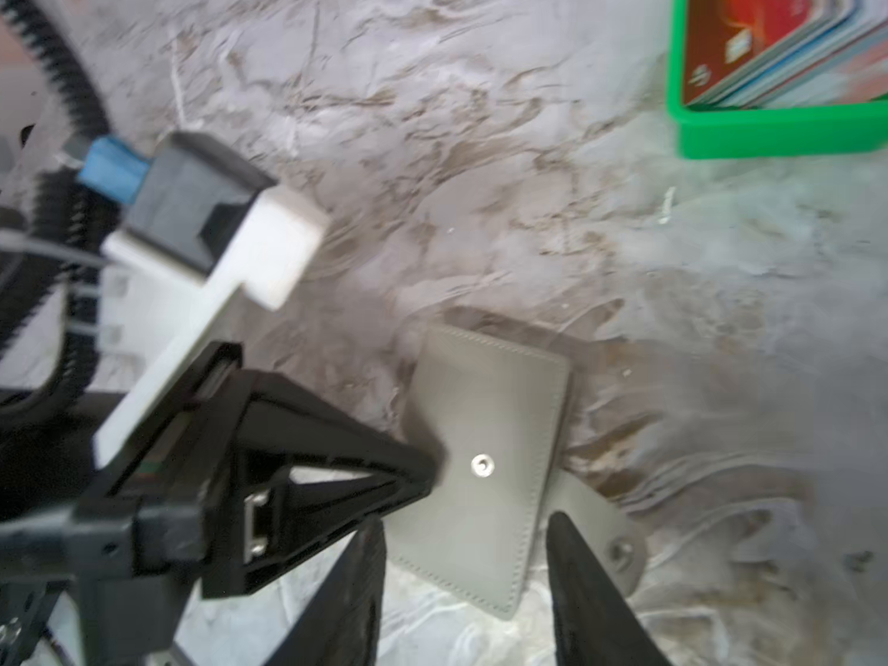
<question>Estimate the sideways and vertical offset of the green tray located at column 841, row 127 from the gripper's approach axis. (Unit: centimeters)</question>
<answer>14.2 cm to the right and 7.8 cm up</answer>
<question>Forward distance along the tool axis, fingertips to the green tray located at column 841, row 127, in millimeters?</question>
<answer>97 mm</answer>
